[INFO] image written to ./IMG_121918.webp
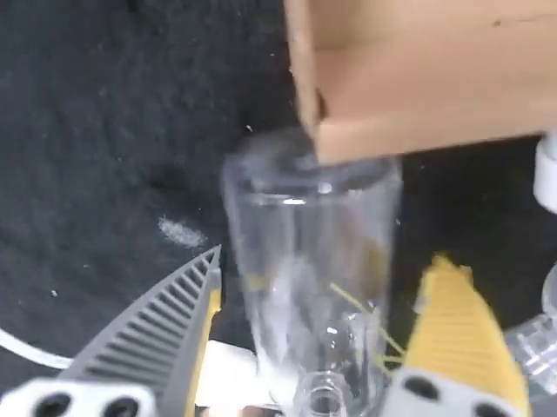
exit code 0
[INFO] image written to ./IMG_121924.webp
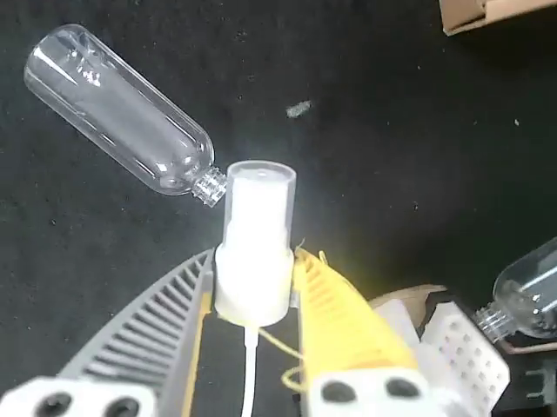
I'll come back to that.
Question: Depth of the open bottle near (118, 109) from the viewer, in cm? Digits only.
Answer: 21.6

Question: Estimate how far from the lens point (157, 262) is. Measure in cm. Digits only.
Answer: 25.9

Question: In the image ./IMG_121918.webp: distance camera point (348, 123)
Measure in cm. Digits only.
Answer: 6.3

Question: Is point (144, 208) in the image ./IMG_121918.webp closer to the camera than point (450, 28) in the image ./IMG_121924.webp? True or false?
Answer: True

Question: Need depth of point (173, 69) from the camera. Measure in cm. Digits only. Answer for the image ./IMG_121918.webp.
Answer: 11.0

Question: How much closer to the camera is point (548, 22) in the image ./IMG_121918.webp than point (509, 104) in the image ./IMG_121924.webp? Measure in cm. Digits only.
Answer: 10.8

